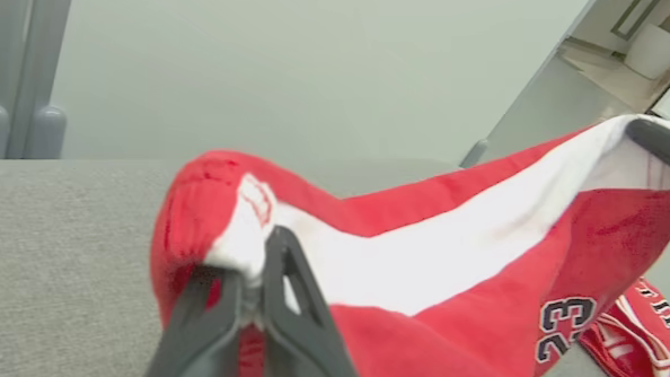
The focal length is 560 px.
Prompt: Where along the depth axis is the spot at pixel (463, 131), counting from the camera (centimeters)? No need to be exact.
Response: 124cm.

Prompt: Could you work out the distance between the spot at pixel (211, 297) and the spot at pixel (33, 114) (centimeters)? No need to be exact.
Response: 65cm.

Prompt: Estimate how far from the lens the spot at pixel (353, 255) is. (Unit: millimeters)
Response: 164mm.

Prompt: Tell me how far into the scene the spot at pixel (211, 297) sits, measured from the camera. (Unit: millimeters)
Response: 82mm.

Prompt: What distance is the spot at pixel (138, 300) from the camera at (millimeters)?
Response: 296mm.

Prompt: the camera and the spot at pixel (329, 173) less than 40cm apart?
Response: No.

